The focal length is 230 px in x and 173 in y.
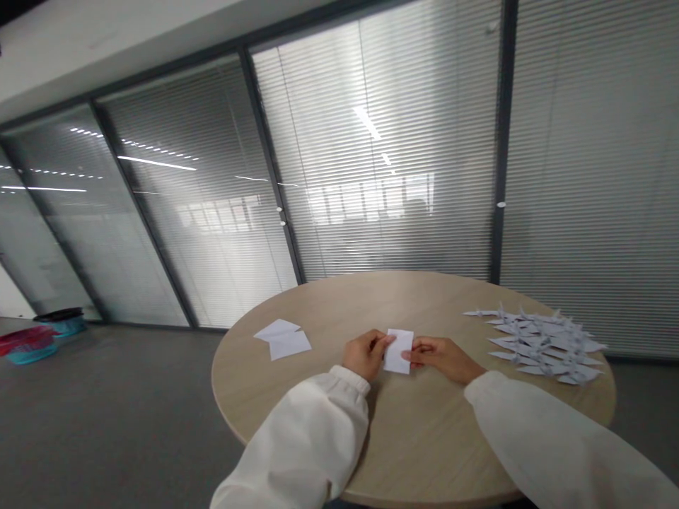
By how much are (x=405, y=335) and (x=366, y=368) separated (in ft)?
0.326

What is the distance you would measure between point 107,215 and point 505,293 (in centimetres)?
290.1

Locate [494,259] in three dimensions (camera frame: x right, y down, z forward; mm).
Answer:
(778, 34, 1102)

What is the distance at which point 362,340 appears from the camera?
37.2 centimetres

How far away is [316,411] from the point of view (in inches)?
11.11

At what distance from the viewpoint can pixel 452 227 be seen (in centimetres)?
110.0

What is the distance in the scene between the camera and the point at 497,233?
3.415 ft

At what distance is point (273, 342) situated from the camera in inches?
21.22

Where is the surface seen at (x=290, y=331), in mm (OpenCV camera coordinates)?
(-125, 264, 586)

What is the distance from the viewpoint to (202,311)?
2113 millimetres

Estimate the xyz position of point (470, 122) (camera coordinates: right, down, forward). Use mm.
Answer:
(566, -756, 957)

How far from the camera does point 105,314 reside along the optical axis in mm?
2490

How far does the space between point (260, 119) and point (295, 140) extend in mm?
207

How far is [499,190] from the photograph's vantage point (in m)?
1.002

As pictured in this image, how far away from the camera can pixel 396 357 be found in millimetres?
376

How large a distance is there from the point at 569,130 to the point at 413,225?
0.799 m
